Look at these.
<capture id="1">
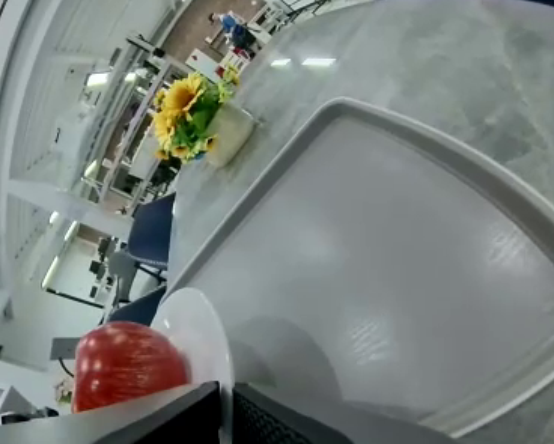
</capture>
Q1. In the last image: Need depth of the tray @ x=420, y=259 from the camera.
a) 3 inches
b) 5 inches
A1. b

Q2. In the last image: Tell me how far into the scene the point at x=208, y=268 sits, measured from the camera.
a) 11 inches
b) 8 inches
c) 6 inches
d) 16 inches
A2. a

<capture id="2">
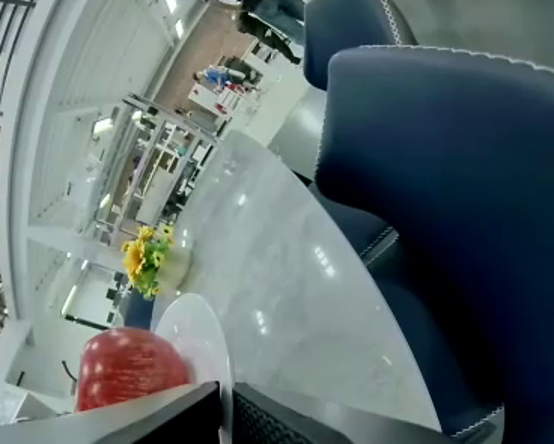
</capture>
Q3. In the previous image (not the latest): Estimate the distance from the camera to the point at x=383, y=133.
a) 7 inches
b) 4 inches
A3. a

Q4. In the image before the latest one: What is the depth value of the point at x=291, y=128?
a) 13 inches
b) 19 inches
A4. a

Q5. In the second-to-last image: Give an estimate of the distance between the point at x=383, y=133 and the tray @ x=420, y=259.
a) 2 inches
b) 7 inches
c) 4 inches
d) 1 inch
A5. c

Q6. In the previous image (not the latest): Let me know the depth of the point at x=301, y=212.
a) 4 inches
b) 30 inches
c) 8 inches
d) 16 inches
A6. c

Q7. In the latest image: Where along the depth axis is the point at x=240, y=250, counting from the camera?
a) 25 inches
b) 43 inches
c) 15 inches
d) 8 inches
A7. c

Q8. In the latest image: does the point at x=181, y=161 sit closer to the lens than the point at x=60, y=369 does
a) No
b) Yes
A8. b

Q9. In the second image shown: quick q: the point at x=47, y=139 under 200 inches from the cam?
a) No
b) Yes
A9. b

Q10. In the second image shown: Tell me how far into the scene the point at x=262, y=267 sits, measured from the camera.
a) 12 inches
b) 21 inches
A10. a

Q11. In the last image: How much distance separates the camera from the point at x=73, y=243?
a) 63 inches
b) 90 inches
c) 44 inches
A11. b

